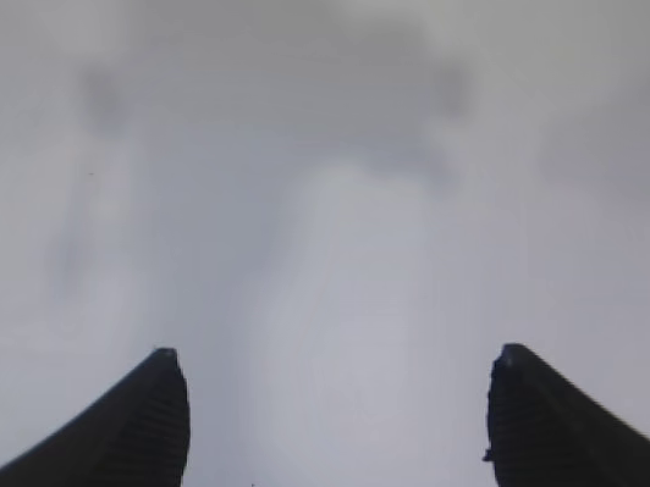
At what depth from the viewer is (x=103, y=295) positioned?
0.892 feet

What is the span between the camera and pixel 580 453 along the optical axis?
80 millimetres

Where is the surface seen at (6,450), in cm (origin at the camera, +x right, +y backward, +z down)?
(-14.5, -28.0, 9.5)

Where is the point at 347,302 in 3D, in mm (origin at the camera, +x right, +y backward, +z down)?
(10, -271, 27)

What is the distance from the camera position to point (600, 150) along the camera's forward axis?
0.262 metres

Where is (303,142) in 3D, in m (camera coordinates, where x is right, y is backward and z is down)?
(-0.009, -0.264, -0.045)

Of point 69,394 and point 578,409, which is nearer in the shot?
point 578,409

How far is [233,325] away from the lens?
27.3cm

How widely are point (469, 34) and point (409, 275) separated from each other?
0.108 meters

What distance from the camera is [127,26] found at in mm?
259

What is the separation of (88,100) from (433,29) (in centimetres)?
15.2

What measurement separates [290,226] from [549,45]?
5.41 inches

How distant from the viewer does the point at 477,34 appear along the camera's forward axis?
0.846ft

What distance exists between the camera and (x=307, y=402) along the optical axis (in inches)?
10.88

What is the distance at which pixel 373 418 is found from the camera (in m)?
0.277

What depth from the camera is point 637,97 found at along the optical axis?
0.259m

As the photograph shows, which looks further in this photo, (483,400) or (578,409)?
(483,400)

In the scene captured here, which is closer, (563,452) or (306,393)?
(563,452)

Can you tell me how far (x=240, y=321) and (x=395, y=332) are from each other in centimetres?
7.1

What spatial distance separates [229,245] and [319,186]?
0.048 meters

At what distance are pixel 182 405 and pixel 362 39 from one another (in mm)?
192
